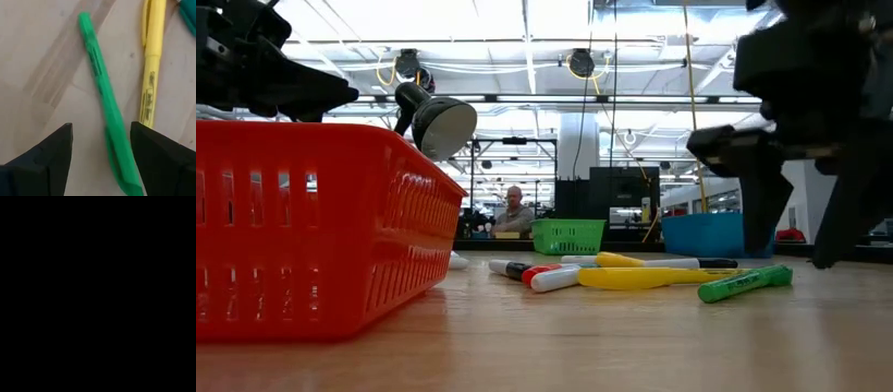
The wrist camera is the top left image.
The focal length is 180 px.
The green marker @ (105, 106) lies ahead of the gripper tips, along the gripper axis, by 0.7in.
